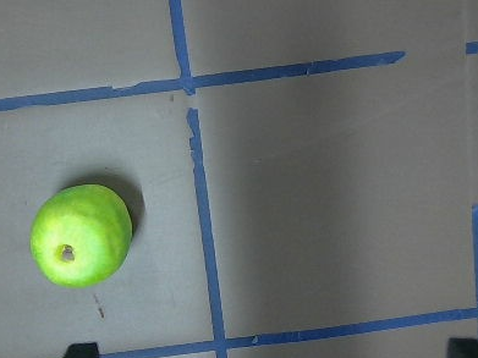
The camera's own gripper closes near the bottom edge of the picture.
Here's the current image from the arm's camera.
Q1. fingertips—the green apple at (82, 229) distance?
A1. The gap is 11.7 inches.

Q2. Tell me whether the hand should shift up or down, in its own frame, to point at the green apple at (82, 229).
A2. The gripper should go down.

